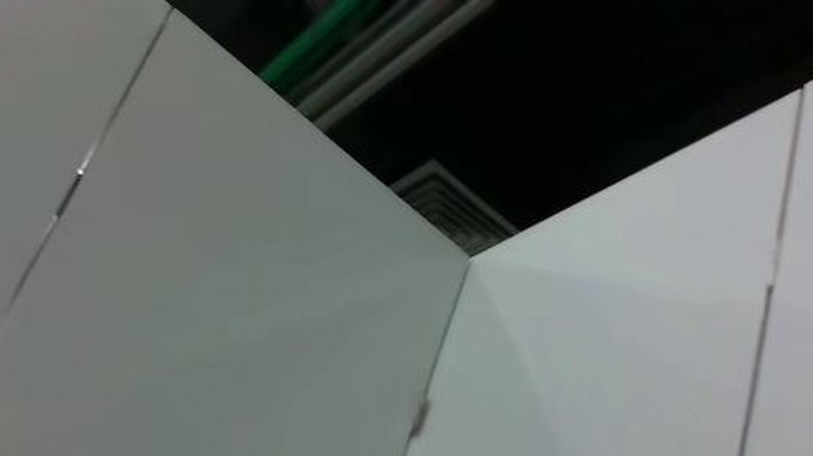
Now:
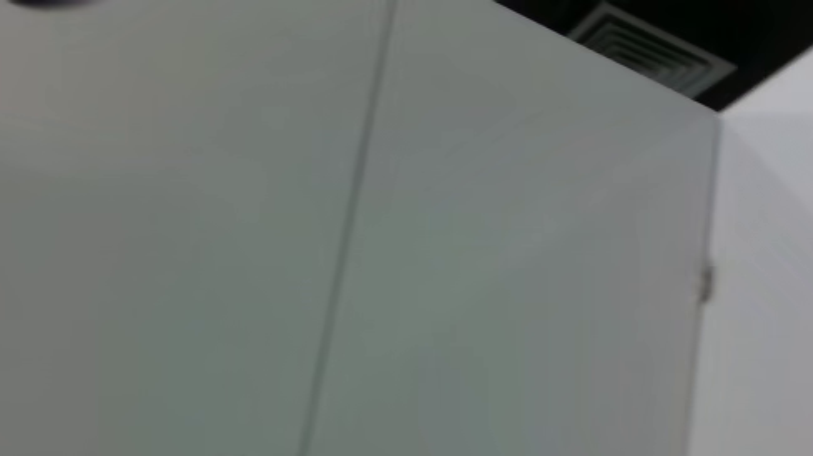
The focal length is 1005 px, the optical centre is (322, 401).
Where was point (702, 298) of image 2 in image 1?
[412, 432]
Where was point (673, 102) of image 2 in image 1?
[424, 231]
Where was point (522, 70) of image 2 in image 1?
[271, 154]
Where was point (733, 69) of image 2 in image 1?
hidden
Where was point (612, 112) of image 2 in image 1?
[358, 223]
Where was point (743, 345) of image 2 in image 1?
out of view
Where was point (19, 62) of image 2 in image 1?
out of view
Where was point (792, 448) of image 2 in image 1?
out of view
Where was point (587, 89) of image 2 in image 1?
[337, 192]
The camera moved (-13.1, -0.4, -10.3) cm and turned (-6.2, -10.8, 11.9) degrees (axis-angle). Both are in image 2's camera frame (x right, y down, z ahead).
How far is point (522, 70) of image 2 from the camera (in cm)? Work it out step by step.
Same point in image 1: (271, 154)
Lens distortion: small
With the camera's turn undone = (271, 154) rotated by (6.2, 10.8, -11.9) degrees = (398, 31)
Shift in x = 398 - 522 = -124 px
Pixels from centre = 398 - 322 = 76 px
Depth = (focal length · move right - pixels from centre · move ahead) / shift = (1005 · (-13.1) - 76 · (-10.3)) / (-124) = (-13165.5 - (-782.8)) / (-124) = -12382.7 / (-124) = 99.9 cm
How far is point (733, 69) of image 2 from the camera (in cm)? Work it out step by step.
Same point in image 1: hidden, so can't triangulate
Estimated depth ≈ 326.3 cm
